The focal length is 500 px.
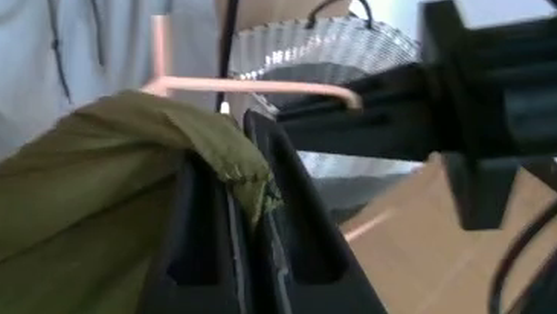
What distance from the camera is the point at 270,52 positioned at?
3.921ft

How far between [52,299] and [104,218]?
0.025 m

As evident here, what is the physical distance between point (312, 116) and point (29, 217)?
167mm

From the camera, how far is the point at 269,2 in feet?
4.341

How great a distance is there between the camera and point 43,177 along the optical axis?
0.390 ft

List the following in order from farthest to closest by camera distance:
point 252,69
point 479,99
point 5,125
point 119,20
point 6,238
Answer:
point 252,69 > point 5,125 > point 119,20 > point 479,99 > point 6,238

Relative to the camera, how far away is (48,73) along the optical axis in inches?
23.65

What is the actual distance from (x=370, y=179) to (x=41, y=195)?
104.3 centimetres

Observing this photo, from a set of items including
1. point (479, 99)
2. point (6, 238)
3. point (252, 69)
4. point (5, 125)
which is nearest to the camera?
point (6, 238)

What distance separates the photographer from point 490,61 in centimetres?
24.1

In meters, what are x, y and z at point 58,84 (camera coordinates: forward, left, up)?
(0.612, 0.287, 0.095)

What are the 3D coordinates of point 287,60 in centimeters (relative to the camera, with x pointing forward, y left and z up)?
(123.1, -1.4, 23.6)

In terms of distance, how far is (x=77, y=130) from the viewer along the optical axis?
12.3 centimetres

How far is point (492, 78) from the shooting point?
9.30 inches

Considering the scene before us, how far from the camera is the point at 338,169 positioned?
1100 millimetres

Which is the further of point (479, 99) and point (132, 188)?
point (479, 99)

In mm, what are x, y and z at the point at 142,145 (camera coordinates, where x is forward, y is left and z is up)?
(119, 34, 3)

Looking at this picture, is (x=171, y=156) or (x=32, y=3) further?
(x=32, y=3)

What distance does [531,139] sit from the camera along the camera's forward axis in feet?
0.789

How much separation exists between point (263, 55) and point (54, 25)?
0.695 meters

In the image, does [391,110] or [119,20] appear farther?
[119,20]

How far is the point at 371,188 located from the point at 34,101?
0.757 meters

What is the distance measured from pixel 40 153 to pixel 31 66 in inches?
22.98
